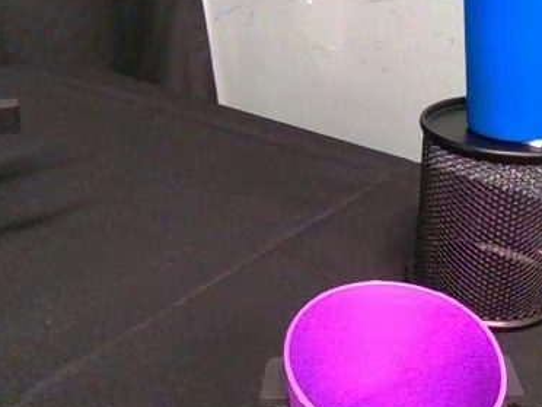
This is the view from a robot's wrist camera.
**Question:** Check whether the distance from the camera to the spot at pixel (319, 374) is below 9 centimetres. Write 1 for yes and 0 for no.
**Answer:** 0

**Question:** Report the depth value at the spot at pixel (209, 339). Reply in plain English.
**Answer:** I'd say 28.9 centimetres.

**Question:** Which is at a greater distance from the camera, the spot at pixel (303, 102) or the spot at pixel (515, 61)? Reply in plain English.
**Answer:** The spot at pixel (303, 102).

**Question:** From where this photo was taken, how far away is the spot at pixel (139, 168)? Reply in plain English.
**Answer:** The depth is 48.7 centimetres.

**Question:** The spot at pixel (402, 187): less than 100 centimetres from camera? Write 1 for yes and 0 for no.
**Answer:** 1

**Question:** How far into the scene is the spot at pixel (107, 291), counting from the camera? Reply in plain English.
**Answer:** Roughly 33.4 centimetres from the viewpoint.

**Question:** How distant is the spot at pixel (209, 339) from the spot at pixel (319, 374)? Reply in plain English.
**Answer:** 13.5 centimetres

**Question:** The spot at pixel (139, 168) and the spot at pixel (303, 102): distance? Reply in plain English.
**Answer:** Roughly 50.6 centimetres.

